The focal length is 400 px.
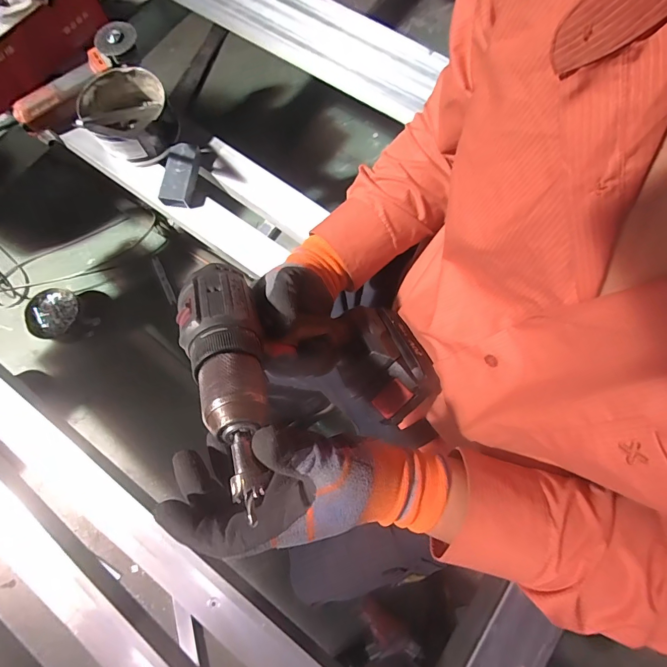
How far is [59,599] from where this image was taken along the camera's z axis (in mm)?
625

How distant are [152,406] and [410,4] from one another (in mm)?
2008

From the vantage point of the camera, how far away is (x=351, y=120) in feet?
5.132

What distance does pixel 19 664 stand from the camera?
2.061 feet

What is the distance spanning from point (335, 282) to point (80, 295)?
4.241 ft

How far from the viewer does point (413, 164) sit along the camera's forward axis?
1.326 ft

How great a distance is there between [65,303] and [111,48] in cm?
84.8

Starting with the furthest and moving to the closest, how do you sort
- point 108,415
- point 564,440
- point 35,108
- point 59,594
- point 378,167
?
point 108,415
point 35,108
point 59,594
point 378,167
point 564,440

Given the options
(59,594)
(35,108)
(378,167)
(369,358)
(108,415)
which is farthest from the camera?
(108,415)

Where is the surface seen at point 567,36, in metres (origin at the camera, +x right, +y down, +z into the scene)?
(0.093, -0.118, 0.158)

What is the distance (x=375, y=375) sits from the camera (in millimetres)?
378

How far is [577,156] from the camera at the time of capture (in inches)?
7.18

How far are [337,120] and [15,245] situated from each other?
1300mm

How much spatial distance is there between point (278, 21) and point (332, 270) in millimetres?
859

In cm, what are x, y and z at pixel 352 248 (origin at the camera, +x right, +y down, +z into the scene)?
(1.9, -8.6, 39.8)

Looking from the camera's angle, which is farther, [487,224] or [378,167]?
[378,167]

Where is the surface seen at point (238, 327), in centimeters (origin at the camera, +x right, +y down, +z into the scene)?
(-6.6, -0.4, 27.6)

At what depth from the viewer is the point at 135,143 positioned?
76.8cm

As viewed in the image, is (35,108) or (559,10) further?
(35,108)

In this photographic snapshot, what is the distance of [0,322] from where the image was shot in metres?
1.370

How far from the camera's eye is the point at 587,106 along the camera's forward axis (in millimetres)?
174

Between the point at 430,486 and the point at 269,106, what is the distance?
179.5cm

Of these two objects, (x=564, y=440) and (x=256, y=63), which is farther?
(x=256, y=63)
